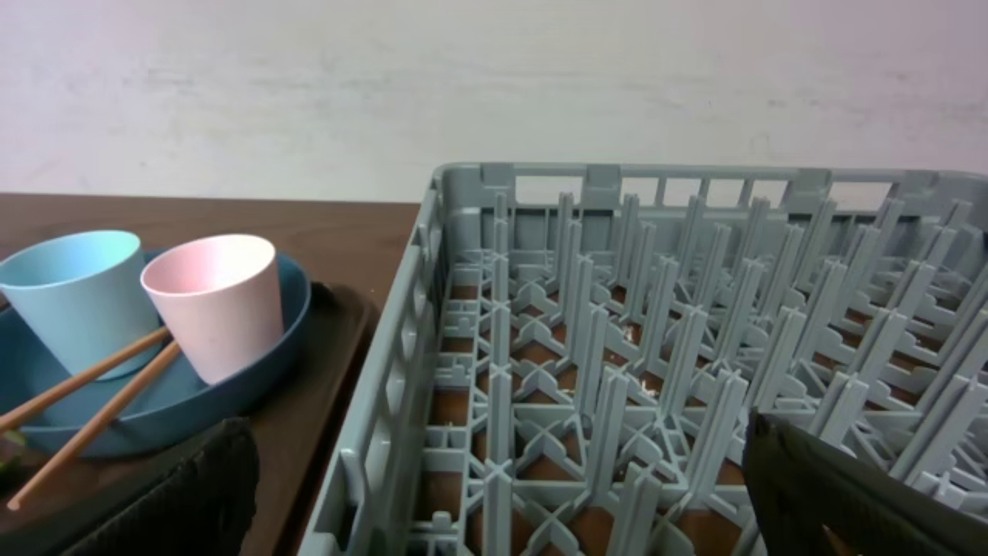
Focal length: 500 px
If the gripper pushed the pink cup sideways away from itself, which way would the pink cup slide, right or left, from the camera's view? Format: JSON
=> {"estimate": "left"}
Of the two sideways gaps around the pink cup, is the gap to the left border the larger one? Format: JSON
=> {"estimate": "no"}
